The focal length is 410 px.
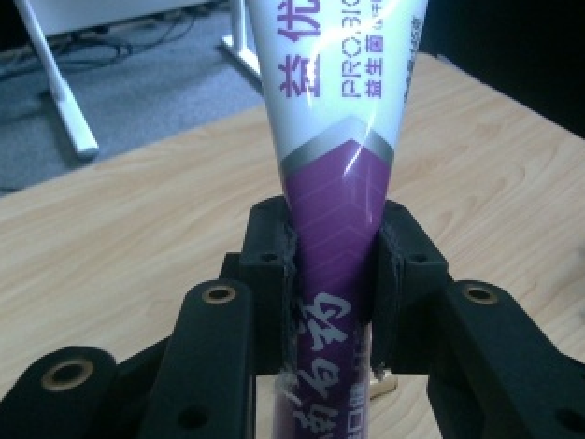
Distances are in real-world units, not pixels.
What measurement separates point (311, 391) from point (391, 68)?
7.4cm

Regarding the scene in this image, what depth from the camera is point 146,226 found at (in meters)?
0.36

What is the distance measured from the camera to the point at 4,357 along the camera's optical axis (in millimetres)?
281

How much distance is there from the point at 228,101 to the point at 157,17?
0.89m

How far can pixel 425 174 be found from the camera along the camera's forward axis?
0.42 metres

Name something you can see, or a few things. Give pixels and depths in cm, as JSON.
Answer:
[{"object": "toothpaste tube", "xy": [331, 210], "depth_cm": 8.6}]

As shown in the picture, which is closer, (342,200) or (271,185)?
(342,200)

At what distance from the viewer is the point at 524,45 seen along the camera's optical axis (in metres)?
1.25

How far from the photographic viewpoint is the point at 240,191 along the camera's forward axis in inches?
15.68

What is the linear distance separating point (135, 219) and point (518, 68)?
53.28 inches

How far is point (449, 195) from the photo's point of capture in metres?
0.40

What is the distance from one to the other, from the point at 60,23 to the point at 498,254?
1579mm

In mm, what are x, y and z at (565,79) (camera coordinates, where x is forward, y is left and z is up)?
(1183, -795, 409)

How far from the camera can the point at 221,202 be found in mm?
387

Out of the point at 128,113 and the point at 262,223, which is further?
the point at 128,113

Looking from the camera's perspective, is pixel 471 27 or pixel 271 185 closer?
pixel 271 185

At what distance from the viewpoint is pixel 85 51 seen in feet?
5.99

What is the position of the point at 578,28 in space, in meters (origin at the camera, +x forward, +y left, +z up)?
(1.112, -0.783, 0.523)
